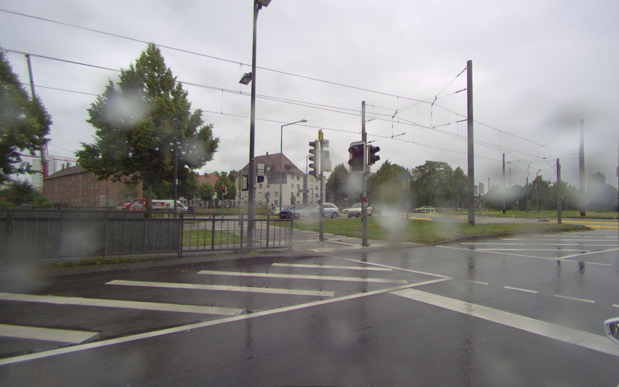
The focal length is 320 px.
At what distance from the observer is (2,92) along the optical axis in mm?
21521

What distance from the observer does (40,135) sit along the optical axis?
24848 mm

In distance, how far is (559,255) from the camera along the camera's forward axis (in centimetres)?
807

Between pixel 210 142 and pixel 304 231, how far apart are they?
18.0 metres

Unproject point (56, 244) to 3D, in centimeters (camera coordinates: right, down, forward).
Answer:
(-480, 88, 598)

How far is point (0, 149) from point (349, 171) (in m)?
27.6

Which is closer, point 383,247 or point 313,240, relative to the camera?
point 383,247

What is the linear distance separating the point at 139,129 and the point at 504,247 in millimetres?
24308

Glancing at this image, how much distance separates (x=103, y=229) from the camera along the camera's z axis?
6338 millimetres

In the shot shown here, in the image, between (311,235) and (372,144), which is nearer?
(372,144)

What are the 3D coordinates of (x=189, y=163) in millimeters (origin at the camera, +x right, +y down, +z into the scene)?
(-11385, -2938, 29498)

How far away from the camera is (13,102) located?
72.9ft

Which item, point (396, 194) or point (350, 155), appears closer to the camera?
point (350, 155)

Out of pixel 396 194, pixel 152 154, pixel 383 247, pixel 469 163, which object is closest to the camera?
pixel 383 247

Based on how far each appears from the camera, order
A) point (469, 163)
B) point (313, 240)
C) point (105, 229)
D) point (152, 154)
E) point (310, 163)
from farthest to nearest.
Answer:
point (152, 154), point (469, 163), point (310, 163), point (313, 240), point (105, 229)

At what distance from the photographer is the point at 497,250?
29.3ft

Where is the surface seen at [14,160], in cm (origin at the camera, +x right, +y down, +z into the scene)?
(-2287, -263, 2444)

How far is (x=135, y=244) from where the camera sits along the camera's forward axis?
21.8ft

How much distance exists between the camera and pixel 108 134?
82.9 feet

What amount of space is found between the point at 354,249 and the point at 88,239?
20.5 feet

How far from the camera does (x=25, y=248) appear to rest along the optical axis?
5728 mm

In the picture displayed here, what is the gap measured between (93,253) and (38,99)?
2527cm

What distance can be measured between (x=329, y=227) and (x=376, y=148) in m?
7.13
